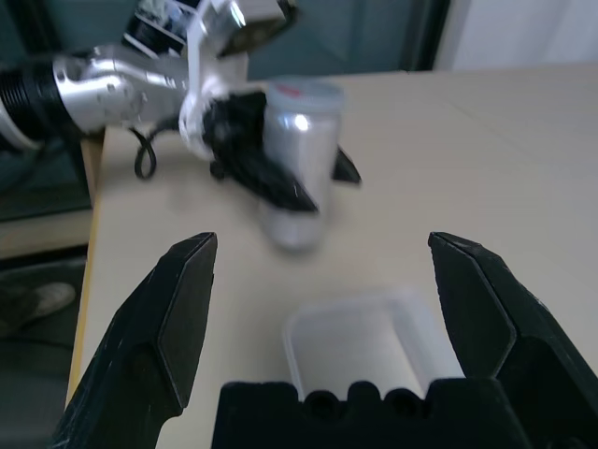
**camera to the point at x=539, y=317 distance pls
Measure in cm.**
7.8 cm.

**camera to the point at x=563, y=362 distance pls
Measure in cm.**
6.9 cm.

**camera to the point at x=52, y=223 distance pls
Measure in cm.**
102.9 cm.

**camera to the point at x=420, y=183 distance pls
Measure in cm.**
47.5 cm.

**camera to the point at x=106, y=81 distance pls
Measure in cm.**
29.1 cm.

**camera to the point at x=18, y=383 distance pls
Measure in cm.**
47.6 cm.

